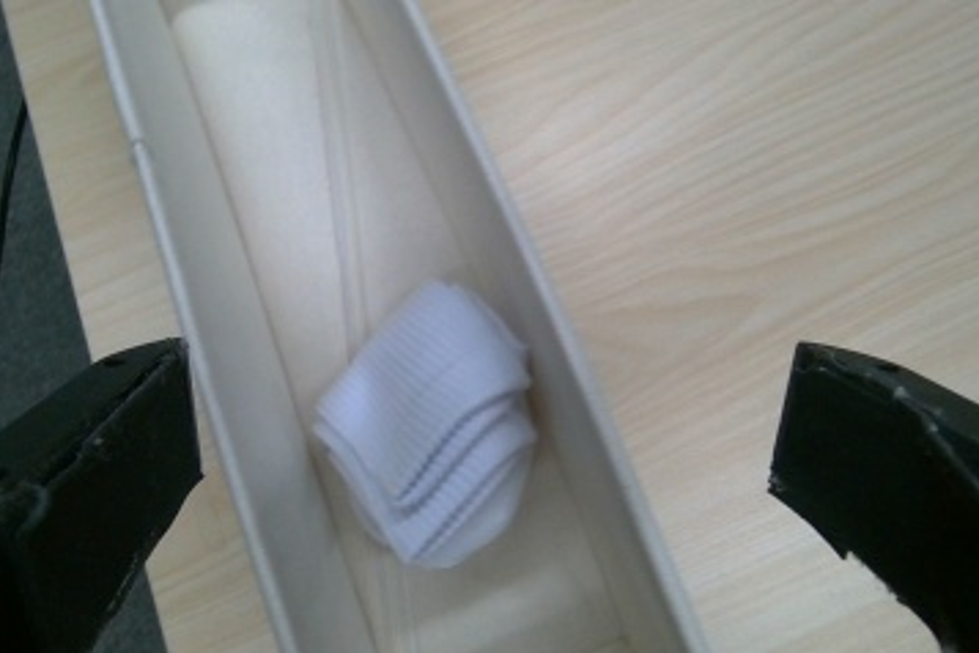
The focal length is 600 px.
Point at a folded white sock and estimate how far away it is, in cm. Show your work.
Position in the image: (431, 418)
Opposite edges: (359, 509), (522, 347)
Size in the image = sqrt((522 - 359)^2 + (509 - 347)^2) = 230 px
Physical size ≈ 8.4 cm
Distance from the camera = focal length * physical size / size in the image = 600 * 8.4 / 230 = 21.9 cm
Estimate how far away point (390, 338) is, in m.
0.23
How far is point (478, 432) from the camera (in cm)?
20.1
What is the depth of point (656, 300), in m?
0.28
